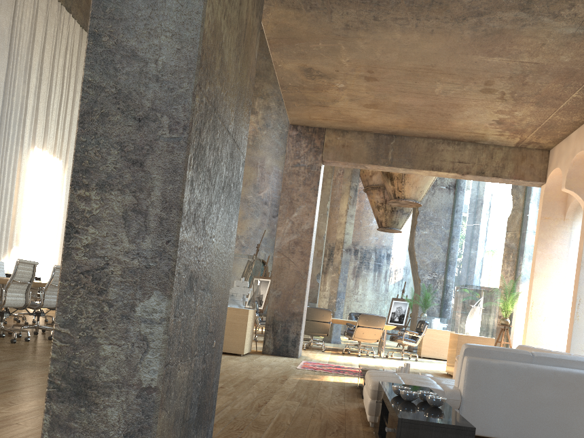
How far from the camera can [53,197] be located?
18453 mm

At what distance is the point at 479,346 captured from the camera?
4.49 metres

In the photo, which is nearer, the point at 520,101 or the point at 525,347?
the point at 525,347

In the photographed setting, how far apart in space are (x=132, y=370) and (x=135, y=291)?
30 cm

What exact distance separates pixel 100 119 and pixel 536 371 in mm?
3513

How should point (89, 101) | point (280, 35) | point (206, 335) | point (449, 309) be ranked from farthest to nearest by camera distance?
point (449, 309), point (280, 35), point (206, 335), point (89, 101)

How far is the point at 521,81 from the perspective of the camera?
7.45 metres

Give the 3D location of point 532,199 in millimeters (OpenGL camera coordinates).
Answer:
(9471, 755, -23731)

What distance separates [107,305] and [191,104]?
0.83 meters

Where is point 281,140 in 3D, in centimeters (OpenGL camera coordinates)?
(-42, 312, -2516)

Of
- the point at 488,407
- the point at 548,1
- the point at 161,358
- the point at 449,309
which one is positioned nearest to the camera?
the point at 161,358

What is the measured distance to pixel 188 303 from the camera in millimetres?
2492

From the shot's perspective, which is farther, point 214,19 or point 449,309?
point 449,309

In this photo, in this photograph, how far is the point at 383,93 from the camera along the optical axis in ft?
27.6

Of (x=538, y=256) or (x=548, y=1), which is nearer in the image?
(x=548, y=1)

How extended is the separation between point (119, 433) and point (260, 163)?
22538 millimetres

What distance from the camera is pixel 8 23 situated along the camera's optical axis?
15.9m

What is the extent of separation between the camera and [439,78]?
7.69 meters

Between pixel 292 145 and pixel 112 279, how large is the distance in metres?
8.14

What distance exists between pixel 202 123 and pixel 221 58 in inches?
14.6

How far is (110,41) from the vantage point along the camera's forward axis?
2418mm

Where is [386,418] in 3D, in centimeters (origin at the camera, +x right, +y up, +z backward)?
(60, -126, -363)

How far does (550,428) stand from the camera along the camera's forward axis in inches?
166
